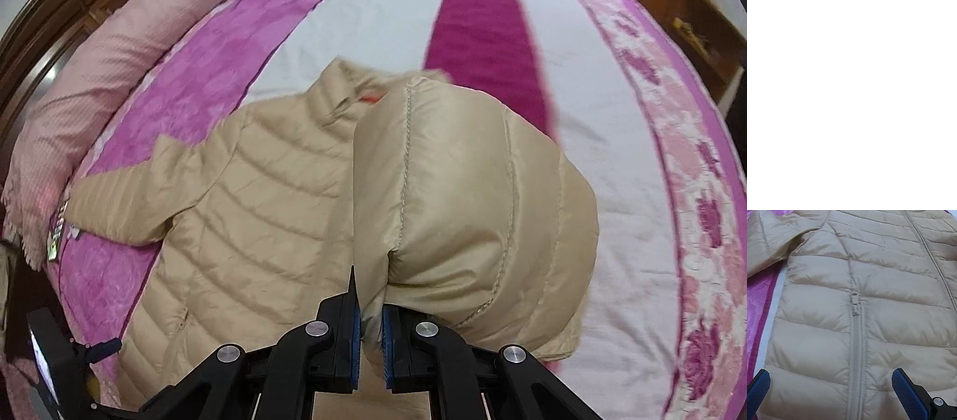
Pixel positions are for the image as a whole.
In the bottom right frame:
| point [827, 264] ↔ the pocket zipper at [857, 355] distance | 10.8 cm |
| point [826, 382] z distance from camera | 11.3 cm |
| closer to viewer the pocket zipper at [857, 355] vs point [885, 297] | The pocket zipper at [857, 355] |
